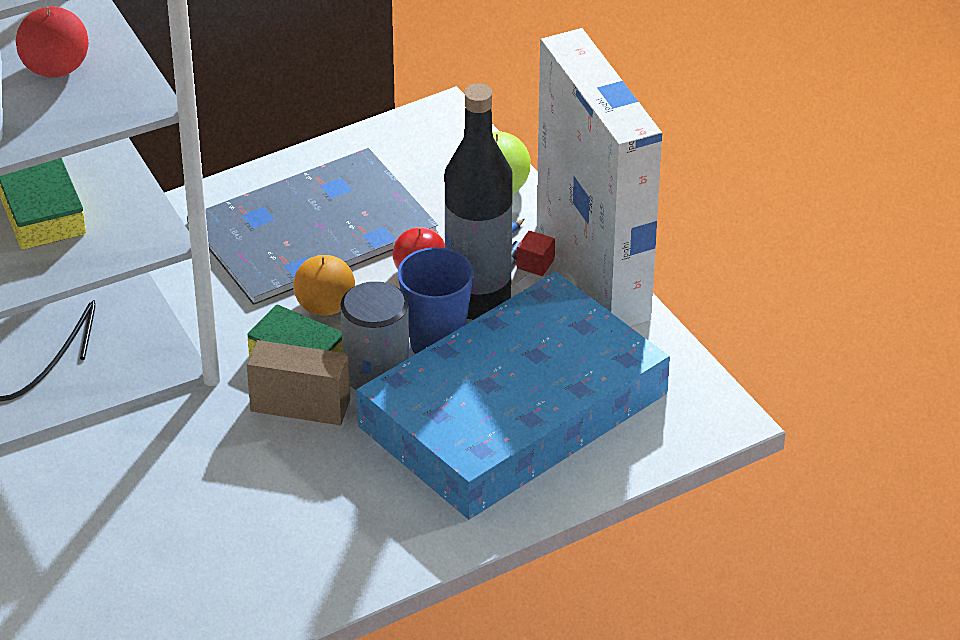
**depth of pixel (466,342)
Measure in metres. Reply in plain English.**
From the viewpoint of this photo, pixel (466,342) is 3.03 m away.

**depth of the book near (311,222)
Measure in metres. Reply in plain English.**
From the viewpoint of this photo, the book near (311,222) is 3.24 m away.

**depth of the box near (512,393)
Measure in metres. Reply in plain English.**
From the viewpoint of this photo, the box near (512,393) is 2.97 m away.

**depth of the can near (374,330)
Measure in metres. Reply in plain English.**
From the viewpoint of this photo, the can near (374,330) is 2.98 m away.

**depth of the cube near (535,253)
Measure in metres. Reply in plain English.**
From the viewpoint of this photo, the cube near (535,253) is 3.17 m away.

**depth of pixel (852,87)
Measure in metres. Reply in plain English.**
From the viewpoint of this photo, pixel (852,87) is 4.64 m away.

**What's the 3D distance the cube near (535,253) to pixel (195,206) (metres)? Reply in plain English.**
Measured point to point, the cube near (535,253) and pixel (195,206) are 0.47 m apart.

